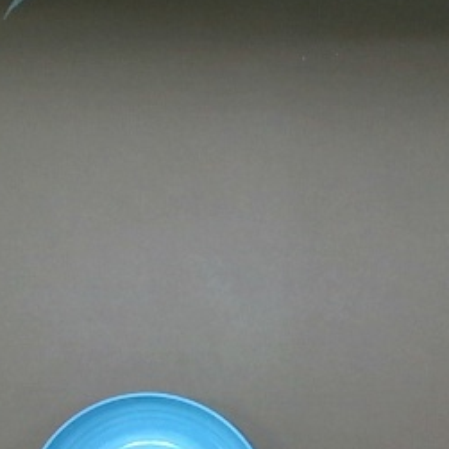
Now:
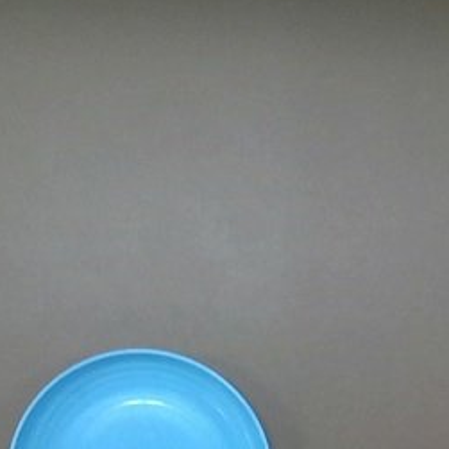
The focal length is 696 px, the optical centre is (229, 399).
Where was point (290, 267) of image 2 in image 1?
[289, 317]
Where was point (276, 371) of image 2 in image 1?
[276, 413]
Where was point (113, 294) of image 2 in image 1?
[124, 341]
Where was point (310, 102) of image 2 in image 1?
[306, 168]
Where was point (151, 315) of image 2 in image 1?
[159, 361]
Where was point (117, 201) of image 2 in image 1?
[128, 256]
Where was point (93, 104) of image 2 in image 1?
[108, 169]
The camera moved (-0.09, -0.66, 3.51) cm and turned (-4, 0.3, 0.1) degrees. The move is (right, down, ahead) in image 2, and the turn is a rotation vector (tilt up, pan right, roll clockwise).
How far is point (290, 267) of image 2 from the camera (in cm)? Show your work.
Same point in image 1: (289, 317)
Lens distortion: small
Without the rotation = (289, 317) rotated by (4, -0.3, -0.1) degrees = (286, 267)
Disparity in x = 286 - 290 = -4 px, too small to triangulate
Estimated depth ≈ 52.9 cm
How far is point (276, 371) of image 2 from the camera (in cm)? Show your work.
Same point in image 1: (276, 413)
Lens distortion: small
Without the rotation = (276, 413) rotated by (4, -0.3, -0.1) degrees = (272, 364)
Disparity in y = 364 - 371 = -7 px, too small to triangulate
Estimated depth ≈ 53.5 cm
